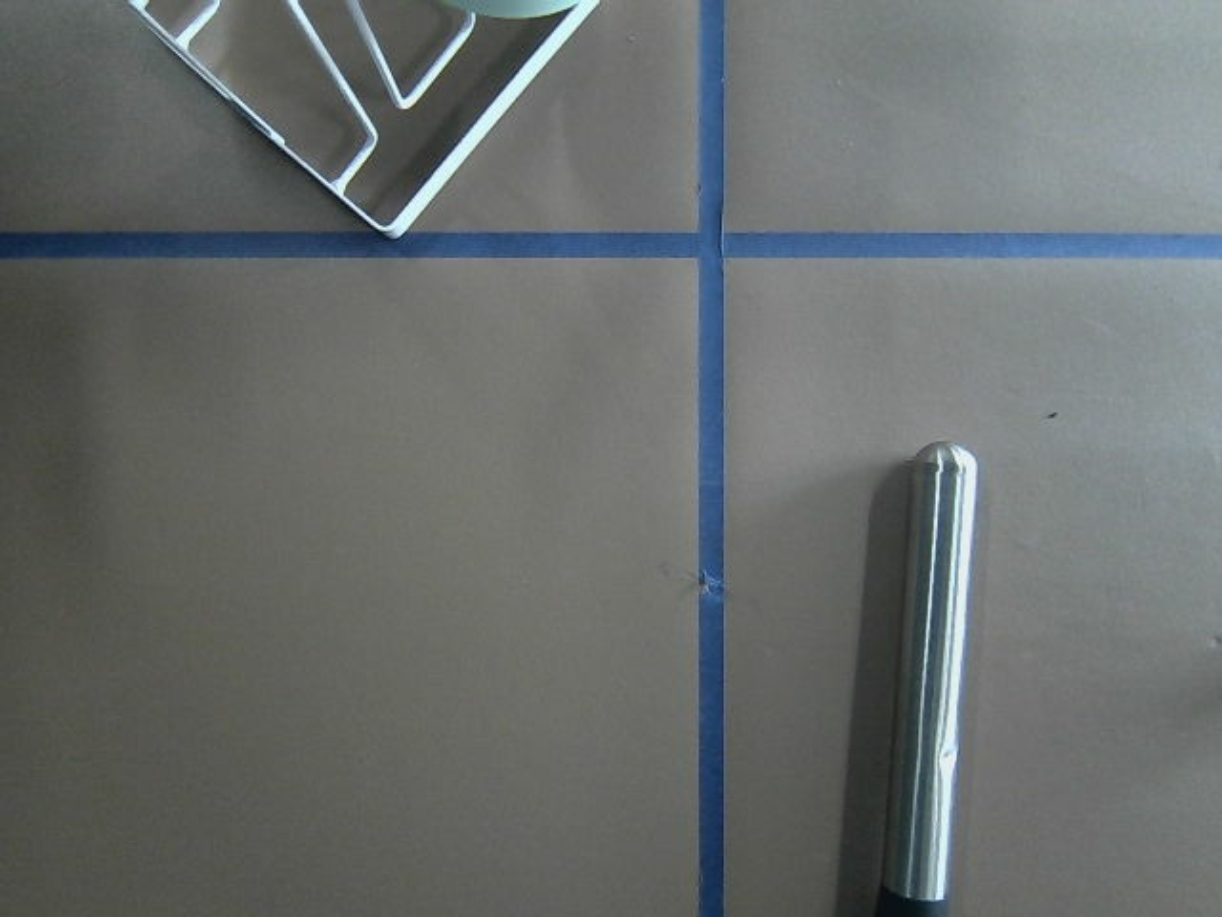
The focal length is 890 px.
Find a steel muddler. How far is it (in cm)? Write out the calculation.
Pixel: (927, 688)
Edge pixels: (900, 678), (962, 684)
Size in pixels = sqrt((962 - 900)^2 + (684 - 678)^2) = 62 px
True size: about 2.3 cm
Distance from the camera = focal length * true size / size in pixels = 890 * 2.3 / 62 = 33.0 cm
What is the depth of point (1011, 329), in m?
0.35
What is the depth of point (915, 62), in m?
0.34
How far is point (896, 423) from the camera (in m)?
0.35
